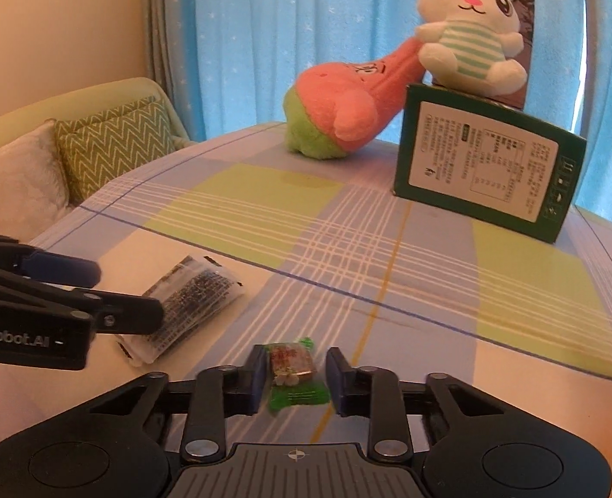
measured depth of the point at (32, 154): 0.715 meters
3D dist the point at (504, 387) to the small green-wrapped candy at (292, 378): 0.127 meters
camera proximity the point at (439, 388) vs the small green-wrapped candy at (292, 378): the point at (439, 388)
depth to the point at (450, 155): 0.300 meters
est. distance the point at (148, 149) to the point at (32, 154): 0.402 meters
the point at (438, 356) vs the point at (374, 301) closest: the point at (438, 356)
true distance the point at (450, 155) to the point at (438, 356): 0.215 meters
